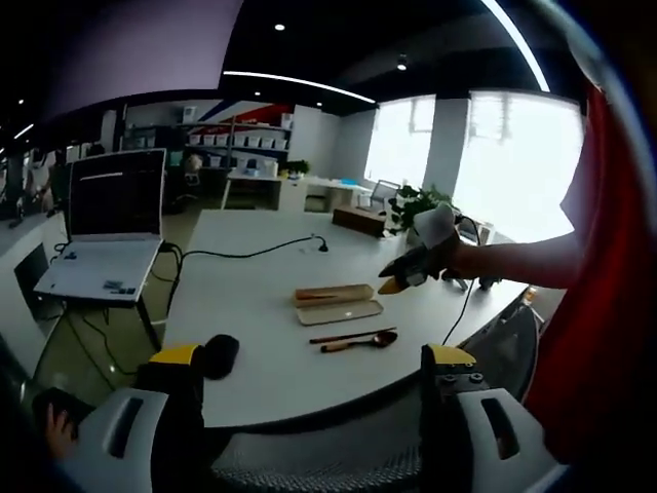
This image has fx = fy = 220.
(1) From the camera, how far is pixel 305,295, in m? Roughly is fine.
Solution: 0.56m
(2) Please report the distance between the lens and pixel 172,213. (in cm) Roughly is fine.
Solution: 343cm
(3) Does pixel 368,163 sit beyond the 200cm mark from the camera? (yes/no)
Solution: yes
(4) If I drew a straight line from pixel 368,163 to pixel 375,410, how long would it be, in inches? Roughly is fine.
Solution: 189in
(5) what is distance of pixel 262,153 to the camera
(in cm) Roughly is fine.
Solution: 507cm
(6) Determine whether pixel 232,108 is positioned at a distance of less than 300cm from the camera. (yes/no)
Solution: no
